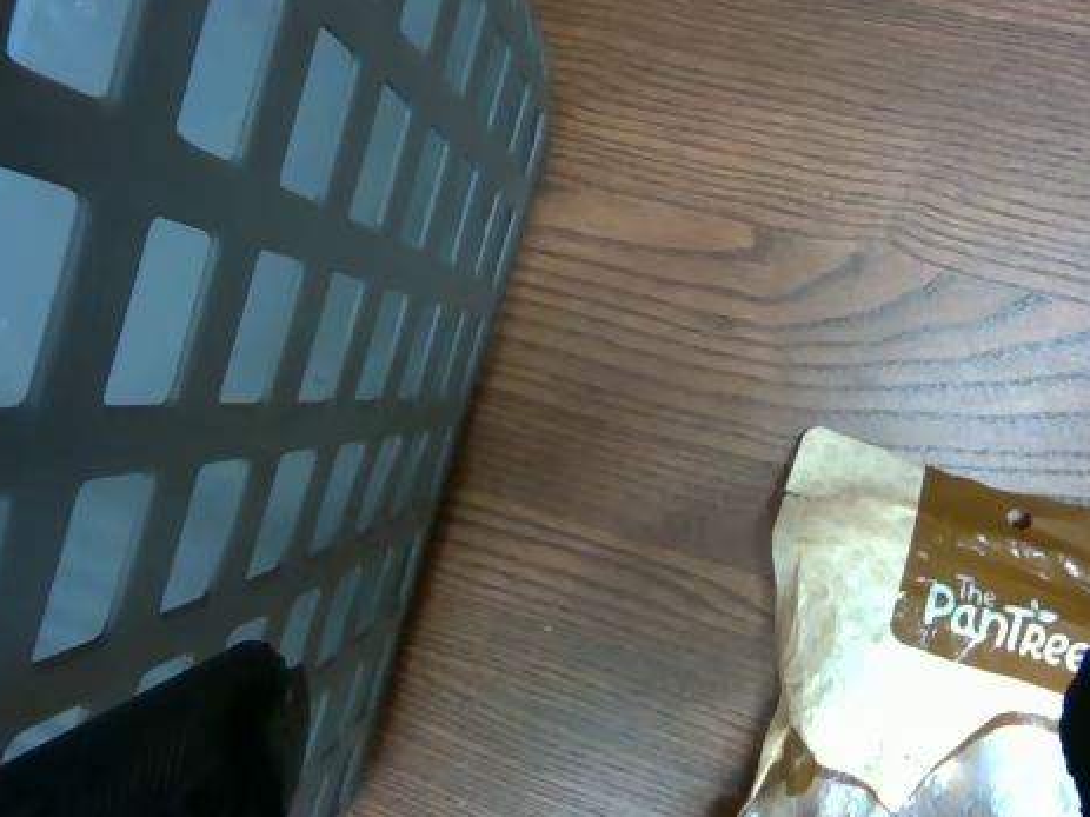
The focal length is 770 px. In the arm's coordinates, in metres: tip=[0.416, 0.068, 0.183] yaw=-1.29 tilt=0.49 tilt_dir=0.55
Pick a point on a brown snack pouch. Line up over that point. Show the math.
Brown snack pouch: at (956, 582)
Spot straight below the gripper: (728, 520)
Offset right in the picture ~ 0.075 m
Offset up in the picture ~ -0.015 m
Picture right, in the arm's axes = (cos(yaw), sin(yaw)) = (cos(-1.29), sin(-1.29)) = (0.277, -0.961)
Picture up, in the arm's axes = (-sin(yaw), cos(yaw)) = (0.961, 0.277)
Move = offset right * picture right + offset up * picture up = 0.075 * (0.277, -0.961) + (-0.015) * (0.961, 0.277) = (0.006, -0.076) m
New position = tip + move = (0.416, 0.068) + (0.006, -0.076) = (0.422, -0.008) m
Distance to move = sqrt(0.006**2 + (-0.076)**2) = 0.076 m
Already lined up (within 0.02 m)? 0.076 >= 0.02, so no
